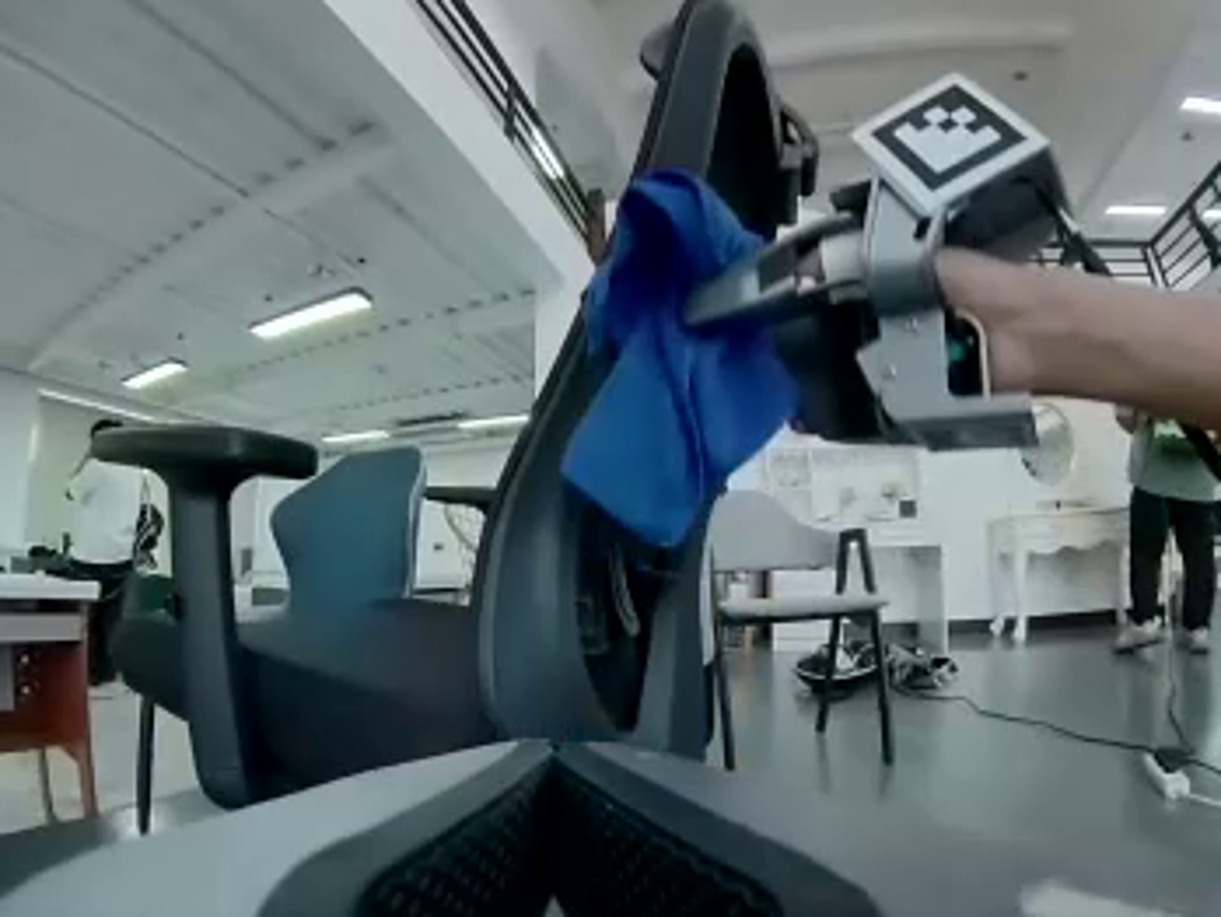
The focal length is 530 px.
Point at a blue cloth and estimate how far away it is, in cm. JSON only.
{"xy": [673, 358], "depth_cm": 28.5}
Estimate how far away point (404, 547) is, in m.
1.067
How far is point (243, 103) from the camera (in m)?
1.980
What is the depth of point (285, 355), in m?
4.977
